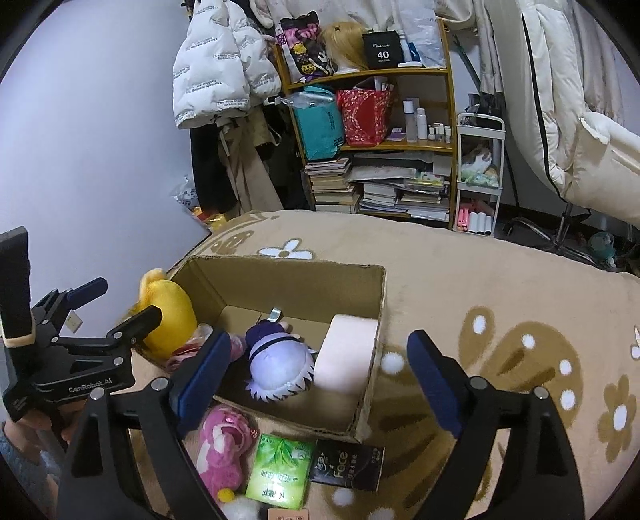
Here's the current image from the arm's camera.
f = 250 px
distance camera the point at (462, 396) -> roughly 6.3 cm
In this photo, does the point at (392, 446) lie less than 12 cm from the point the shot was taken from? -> nope
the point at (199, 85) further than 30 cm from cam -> yep
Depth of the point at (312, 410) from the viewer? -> roughly 22.9 cm
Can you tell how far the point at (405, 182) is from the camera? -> roughly 98.1 cm
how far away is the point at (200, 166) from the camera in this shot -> roughly 96.3 cm
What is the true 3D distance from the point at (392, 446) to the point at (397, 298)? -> roughly 19.4 cm
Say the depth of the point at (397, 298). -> roughly 32.4 cm
